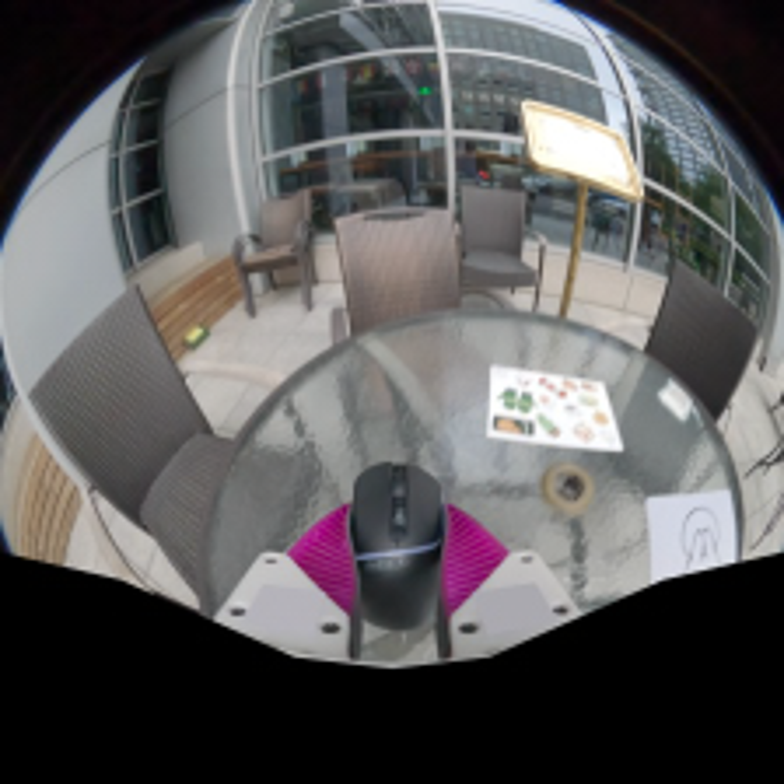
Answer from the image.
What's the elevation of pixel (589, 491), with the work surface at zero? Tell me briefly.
It's 0.0 in up.
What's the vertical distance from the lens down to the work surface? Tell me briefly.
The camera is at 12.5 in.
